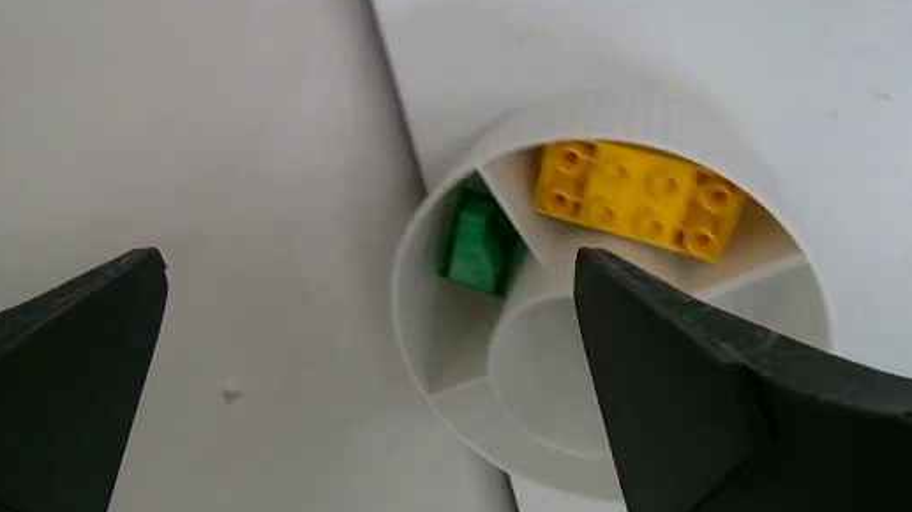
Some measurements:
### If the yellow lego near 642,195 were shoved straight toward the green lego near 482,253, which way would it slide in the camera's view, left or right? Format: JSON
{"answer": "left"}

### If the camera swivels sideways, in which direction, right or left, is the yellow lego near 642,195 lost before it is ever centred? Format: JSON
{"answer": "left"}

